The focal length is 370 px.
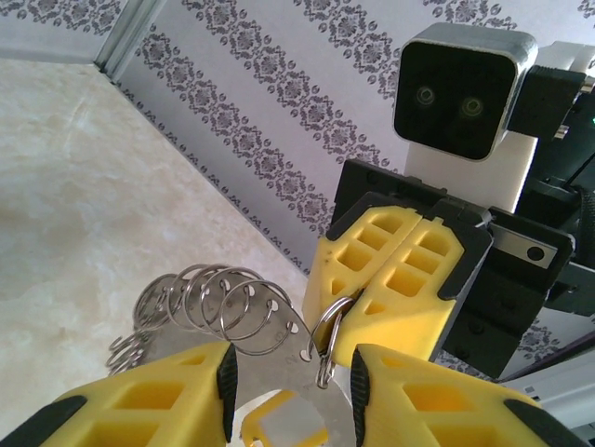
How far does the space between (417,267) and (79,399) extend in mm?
106

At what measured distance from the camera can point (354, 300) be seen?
0.379ft

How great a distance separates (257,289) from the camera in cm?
11.2

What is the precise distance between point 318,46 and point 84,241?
478 mm

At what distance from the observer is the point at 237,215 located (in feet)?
2.124

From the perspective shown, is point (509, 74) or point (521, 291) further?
point (521, 291)

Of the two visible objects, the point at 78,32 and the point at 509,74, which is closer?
the point at 509,74

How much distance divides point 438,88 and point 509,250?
75 millimetres

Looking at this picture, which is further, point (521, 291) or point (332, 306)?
point (521, 291)

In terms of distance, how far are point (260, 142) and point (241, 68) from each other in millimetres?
137

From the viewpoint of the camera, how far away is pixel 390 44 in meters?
0.591

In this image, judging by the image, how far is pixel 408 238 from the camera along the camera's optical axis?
13.4 centimetres

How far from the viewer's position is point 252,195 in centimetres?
74.1

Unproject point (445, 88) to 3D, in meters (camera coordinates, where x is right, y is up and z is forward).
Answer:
(0.057, 0.051, 0.134)

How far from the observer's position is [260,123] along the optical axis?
2.258 ft

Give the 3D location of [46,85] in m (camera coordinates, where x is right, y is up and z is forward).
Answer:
(-0.347, 0.199, 0.511)

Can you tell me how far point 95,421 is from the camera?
0.191 ft
